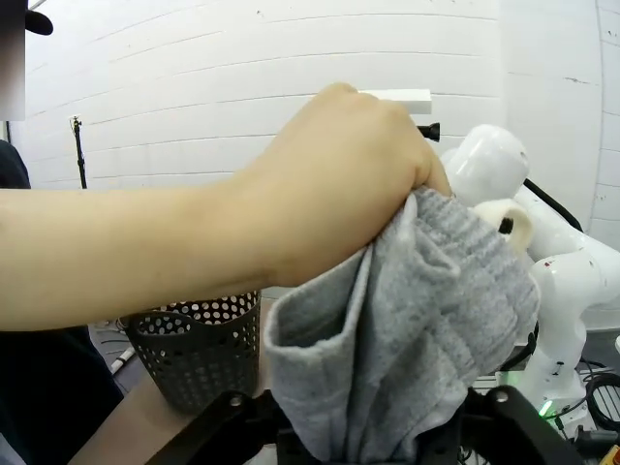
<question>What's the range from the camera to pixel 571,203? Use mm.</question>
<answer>The z-distance from the camera to pixel 571,203 is 1519 mm.</answer>
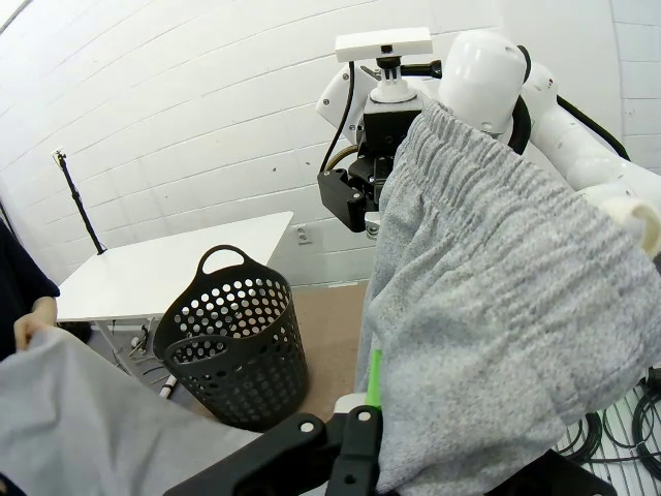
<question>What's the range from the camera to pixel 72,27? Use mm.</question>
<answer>The z-distance from the camera to pixel 72,27 is 1493 mm.</answer>
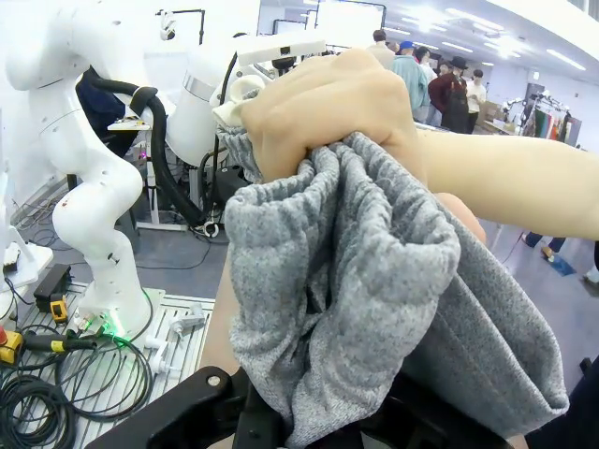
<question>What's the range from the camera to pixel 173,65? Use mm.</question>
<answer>The z-distance from the camera to pixel 173,65 is 2148 mm.</answer>
